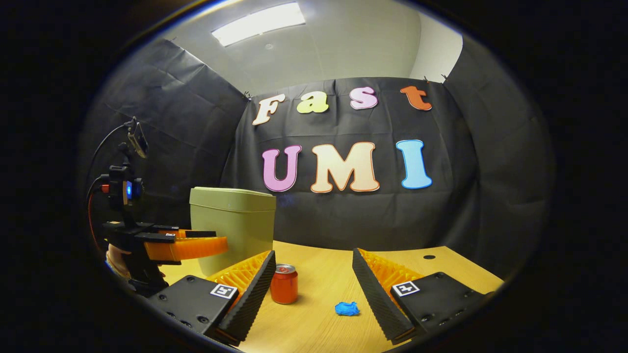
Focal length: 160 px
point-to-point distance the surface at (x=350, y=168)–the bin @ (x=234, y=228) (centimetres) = 66.8
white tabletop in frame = no
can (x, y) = (x=284, y=283)
